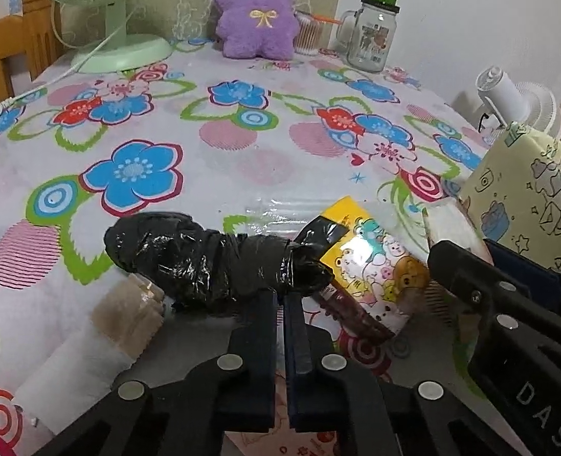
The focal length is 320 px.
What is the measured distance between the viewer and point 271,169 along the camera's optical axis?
0.250 metres

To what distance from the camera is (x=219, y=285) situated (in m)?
0.135

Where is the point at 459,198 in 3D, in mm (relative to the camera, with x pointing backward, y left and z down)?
(-243, -157, -25)

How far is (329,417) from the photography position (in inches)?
2.60

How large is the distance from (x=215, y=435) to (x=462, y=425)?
0.183 feet

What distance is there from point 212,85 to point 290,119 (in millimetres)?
119

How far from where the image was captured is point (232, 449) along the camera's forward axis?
0.364ft

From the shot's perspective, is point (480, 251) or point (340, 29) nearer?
point (480, 251)

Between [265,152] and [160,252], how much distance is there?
155 mm

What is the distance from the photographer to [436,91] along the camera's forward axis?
0.737m

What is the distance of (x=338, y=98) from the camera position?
384mm

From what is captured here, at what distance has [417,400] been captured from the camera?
0.063 meters

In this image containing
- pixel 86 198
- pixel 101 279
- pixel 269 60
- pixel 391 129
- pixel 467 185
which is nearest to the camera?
pixel 101 279

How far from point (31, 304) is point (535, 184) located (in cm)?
32.9

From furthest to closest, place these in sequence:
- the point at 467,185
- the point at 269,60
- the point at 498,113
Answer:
the point at 498,113, the point at 269,60, the point at 467,185

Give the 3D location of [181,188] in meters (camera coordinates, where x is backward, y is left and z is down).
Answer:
(-0.219, 0.072, -0.028)

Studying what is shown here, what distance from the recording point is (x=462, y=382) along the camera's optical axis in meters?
0.145

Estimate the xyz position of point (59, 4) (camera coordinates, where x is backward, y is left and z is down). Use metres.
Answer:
(-0.360, 0.410, -0.410)

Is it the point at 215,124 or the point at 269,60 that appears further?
the point at 269,60

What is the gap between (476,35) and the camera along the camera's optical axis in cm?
61.3

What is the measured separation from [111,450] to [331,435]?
0.100 metres

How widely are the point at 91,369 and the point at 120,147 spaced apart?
19.4 centimetres

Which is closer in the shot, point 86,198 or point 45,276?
point 45,276
